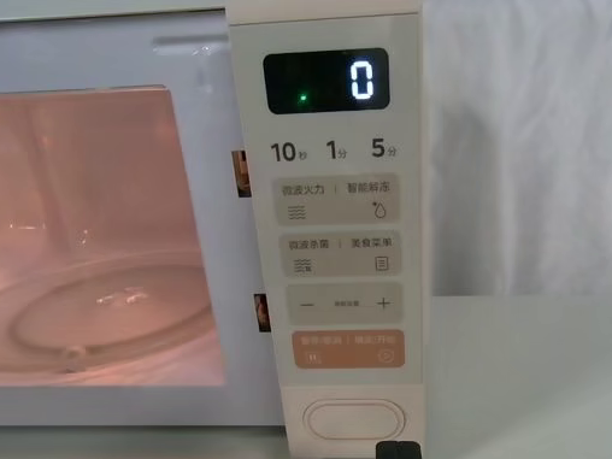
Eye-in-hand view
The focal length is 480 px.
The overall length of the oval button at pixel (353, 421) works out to 5.7 centimetres.
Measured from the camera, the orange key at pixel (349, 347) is 25.1 centimetres away.
